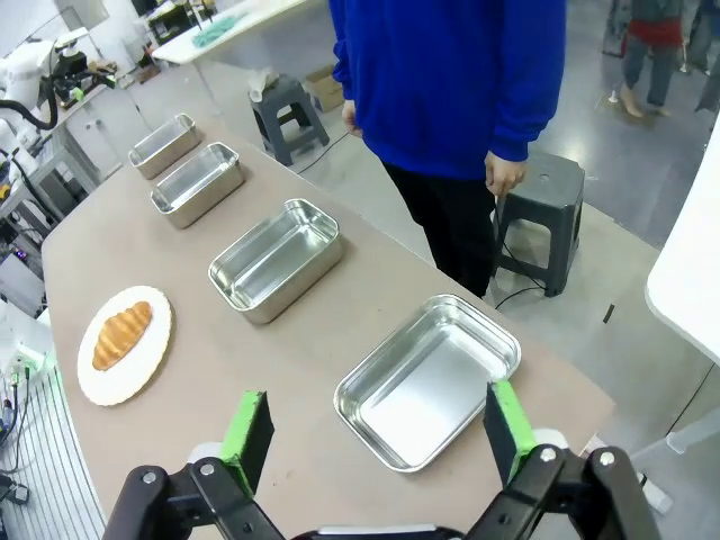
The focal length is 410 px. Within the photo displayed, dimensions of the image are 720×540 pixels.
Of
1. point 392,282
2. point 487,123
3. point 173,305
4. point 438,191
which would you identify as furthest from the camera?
point 438,191

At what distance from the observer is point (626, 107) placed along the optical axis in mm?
1896

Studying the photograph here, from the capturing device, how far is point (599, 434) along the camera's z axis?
1082 millimetres

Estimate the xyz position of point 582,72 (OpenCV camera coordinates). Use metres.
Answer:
(1.453, -1.349, 2.158)

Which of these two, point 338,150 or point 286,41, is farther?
point 286,41

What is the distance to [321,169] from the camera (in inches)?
86.59

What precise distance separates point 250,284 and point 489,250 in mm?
747

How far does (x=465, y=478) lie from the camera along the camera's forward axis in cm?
38.2

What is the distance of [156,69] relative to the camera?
406.2 cm

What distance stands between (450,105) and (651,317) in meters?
1.169

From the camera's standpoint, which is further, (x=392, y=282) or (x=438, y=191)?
(x=438, y=191)

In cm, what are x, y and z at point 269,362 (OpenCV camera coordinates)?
(-12.0, 11.2, 52.1)

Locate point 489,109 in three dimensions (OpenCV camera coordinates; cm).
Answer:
(23.6, -30.8, 67.6)

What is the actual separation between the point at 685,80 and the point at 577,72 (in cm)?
88.7

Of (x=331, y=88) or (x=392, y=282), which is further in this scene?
(x=331, y=88)

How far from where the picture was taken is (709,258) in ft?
1.447

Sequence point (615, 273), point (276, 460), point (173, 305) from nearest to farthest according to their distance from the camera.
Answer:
point (276, 460), point (173, 305), point (615, 273)

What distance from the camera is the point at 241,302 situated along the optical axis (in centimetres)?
58.3

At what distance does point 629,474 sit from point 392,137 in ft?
2.615

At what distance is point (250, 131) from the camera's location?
2.501 metres

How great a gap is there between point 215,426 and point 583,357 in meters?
1.219

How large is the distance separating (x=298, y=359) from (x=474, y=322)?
0.226 meters

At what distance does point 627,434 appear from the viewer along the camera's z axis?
1.052 meters
